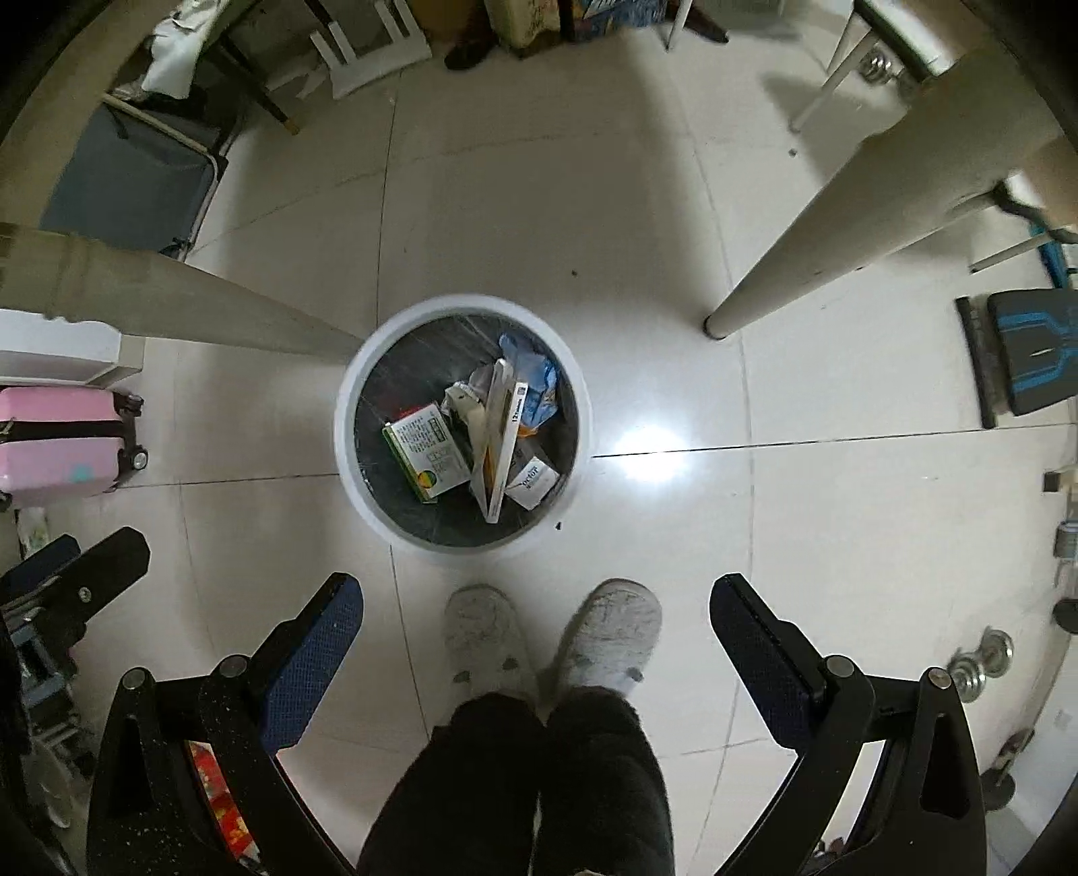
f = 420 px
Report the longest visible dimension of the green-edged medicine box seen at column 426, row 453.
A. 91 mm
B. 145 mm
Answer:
A.
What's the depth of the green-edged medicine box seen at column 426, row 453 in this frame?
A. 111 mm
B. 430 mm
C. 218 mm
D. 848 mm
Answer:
B.
